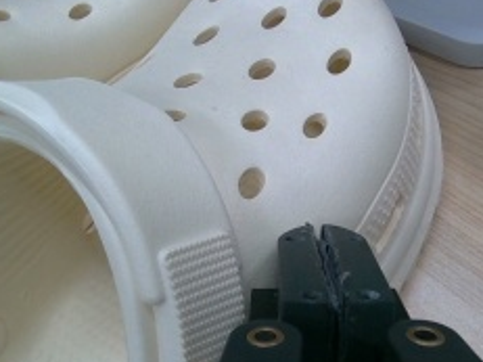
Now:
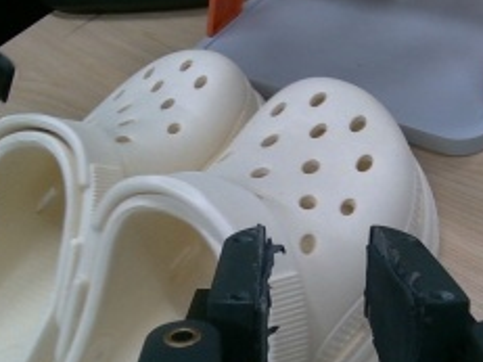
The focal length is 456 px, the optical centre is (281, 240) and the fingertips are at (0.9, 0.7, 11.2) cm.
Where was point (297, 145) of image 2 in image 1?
[244, 39]
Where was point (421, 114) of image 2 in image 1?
[433, 7]
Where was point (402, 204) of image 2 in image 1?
[394, 117]
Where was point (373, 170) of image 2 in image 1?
[351, 71]
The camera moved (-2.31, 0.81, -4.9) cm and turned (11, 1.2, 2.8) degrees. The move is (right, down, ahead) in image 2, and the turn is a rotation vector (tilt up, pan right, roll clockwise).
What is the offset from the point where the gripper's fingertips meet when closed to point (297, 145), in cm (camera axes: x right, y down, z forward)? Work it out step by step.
In image 1: (244, 39)
Lens distortion: small
With the camera's turn undone = (244, 39) rotated by (-11, -1.2, -2.8) degrees = (230, 138)
Parallax in x = 230 - 297 = -67 px
Pixels from centre = 230 - 281 = -51 px
Depth = (focal length * move right - pixels from centre * move ahead) / parallax = (456 * (-2.31) - (-51) * (-4.9)) / (-67) = (-1053.36 - 249.9) / (-67) = -1303.26 / (-67) = 19.5 cm
Right of the camera = (x - centre x) * depth / focal length = (297 - 281) * 19.5 / 456 = 0.7 cm
Down from the camera = (y - centre y) * depth / focal length = (145 - 240) * 19.5 / 456 = -4.1 cm
Offset = (right, down, depth) - fingertips = (0.7, -4.1, 19.5) - (0.9, 0.7, 11.2) = (-0.2, -4.8, 8.3) cm
Between the fingers? no
